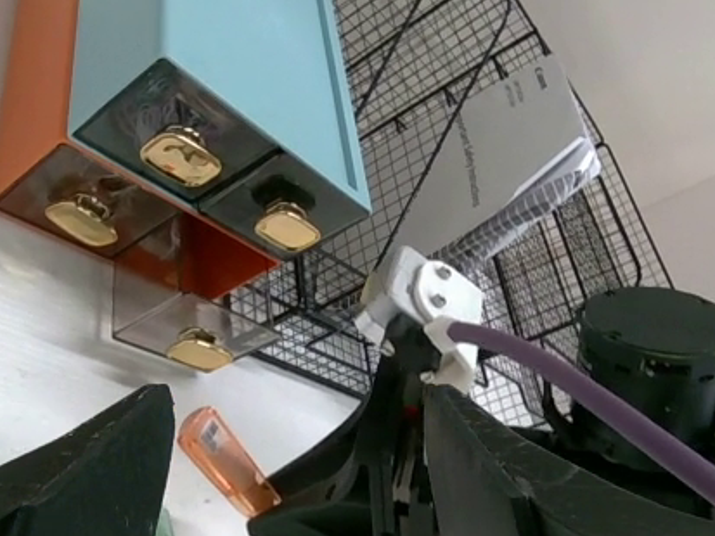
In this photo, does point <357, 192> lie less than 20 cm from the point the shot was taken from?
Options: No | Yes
No

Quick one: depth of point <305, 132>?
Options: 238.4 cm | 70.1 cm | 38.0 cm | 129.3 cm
38.0 cm

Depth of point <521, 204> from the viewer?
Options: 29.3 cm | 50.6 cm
50.6 cm

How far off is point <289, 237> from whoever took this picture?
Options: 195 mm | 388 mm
388 mm

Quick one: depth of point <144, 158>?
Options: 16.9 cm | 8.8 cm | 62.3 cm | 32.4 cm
32.4 cm

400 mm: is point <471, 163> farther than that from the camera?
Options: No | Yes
Yes

